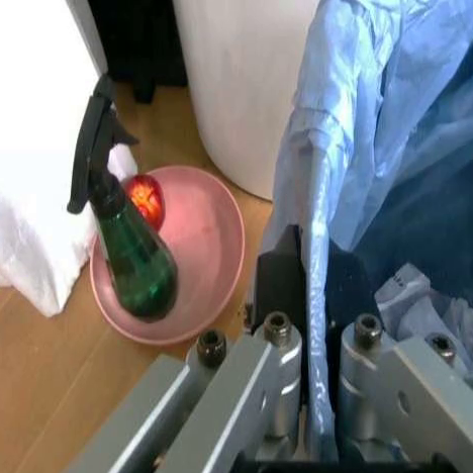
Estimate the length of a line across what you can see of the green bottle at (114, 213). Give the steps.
Actual size ≈ 22.7 cm
Edges: (83, 116), (148, 320)
Size in the image = √((148 − 83)² + (320 − 116)²) = 214 px
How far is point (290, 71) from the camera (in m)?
0.40
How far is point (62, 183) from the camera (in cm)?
43.1
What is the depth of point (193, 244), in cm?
51.9
